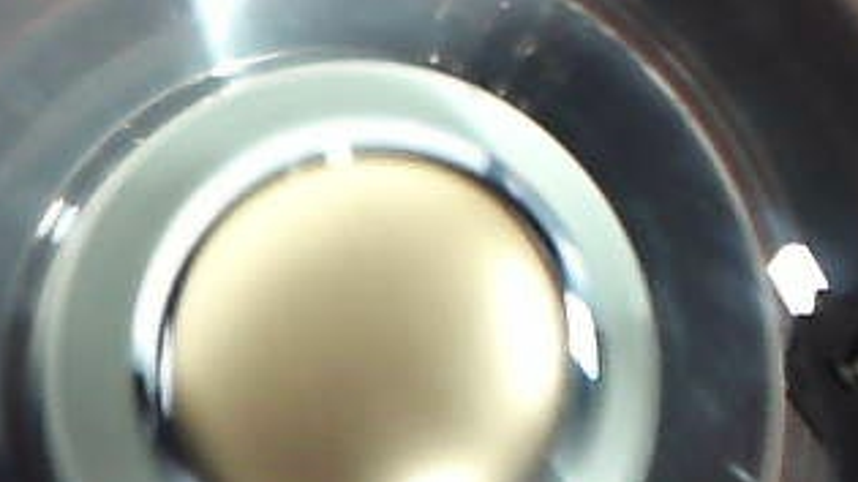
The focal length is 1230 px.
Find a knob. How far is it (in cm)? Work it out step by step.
Pixel: (360, 355)
Edge pixels: (189, 264), (552, 441)
Span in the image = √((552 - 189)² + (441 - 264)²) = 404 px
Real span ≈ 4.1 cm
Depth = focal length · real span / span in the image = 1230 · 4.1 / 404 = 12.5 cm
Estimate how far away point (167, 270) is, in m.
0.13
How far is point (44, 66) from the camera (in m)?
0.24
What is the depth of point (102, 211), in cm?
15.0
